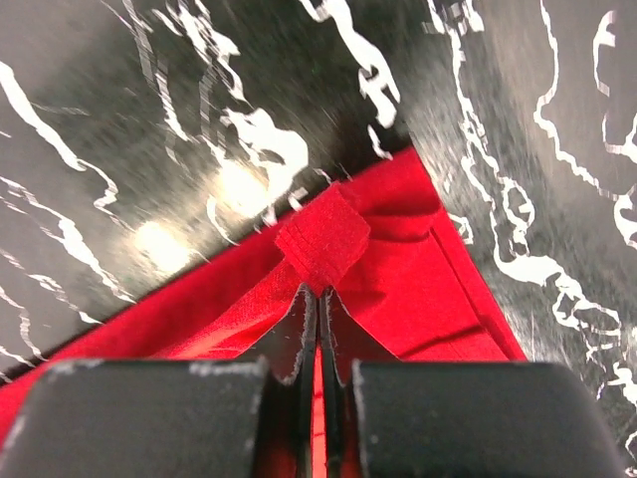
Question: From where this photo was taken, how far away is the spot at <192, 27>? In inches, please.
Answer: Somewhere near 6.1 in.

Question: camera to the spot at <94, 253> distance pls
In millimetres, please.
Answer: Somewhere near 212 mm.

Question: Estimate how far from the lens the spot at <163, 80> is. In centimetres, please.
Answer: Roughly 16.5 cm.

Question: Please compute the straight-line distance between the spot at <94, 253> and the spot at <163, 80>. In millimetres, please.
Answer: 105 mm or so.

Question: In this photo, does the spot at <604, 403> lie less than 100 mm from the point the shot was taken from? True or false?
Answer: False

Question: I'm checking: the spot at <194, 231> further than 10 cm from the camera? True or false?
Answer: True

